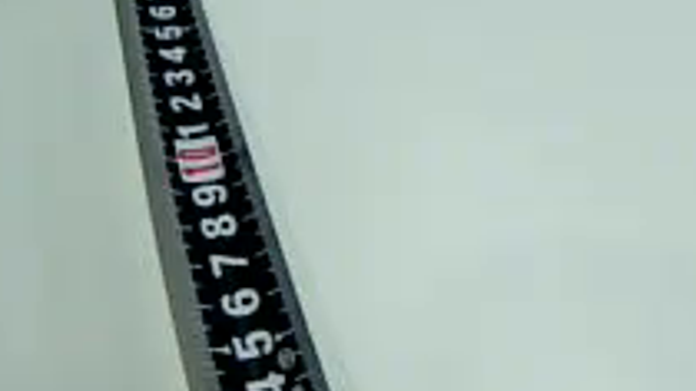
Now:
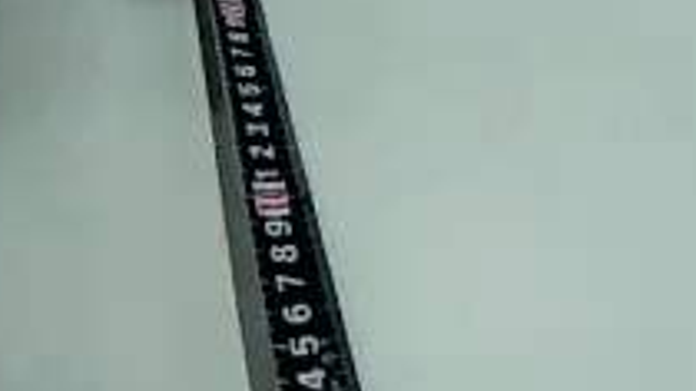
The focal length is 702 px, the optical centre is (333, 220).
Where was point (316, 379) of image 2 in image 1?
[273, 388]
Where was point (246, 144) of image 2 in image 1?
[166, 95]
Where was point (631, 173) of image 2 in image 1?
[641, 87]
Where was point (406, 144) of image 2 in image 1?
[363, 76]
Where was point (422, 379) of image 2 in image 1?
[409, 369]
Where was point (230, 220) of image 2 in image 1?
[152, 194]
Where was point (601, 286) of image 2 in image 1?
[623, 227]
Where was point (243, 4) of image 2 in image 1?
out of view
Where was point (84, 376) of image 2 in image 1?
out of view
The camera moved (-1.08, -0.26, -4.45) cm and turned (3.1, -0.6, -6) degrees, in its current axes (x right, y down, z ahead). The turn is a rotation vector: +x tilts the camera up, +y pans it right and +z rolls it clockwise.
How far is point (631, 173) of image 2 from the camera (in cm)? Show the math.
In image 1: (641, 87)
Lens distortion: too large to triangulate
Depth by eye ~ 23.5 cm
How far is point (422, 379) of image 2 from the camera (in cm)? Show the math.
In image 1: (409, 369)
Lens distortion: small
Without the rotation = (409, 369) rotated by (-3.1, 0.6, 6) degrees = (399, 417)
Parallax in y = 417 - 379 = 38 px
Pixels from centre = 417 - 220 = 197 px
Depth = (focal length * move down - pixels from centre * move ahead) / parallax = (702 * (-0.26) - 197 * (-4.45)) / 38 = (-182.52 - (-876.65)) / 38 = 694.13 / 38 = 18.3 cm
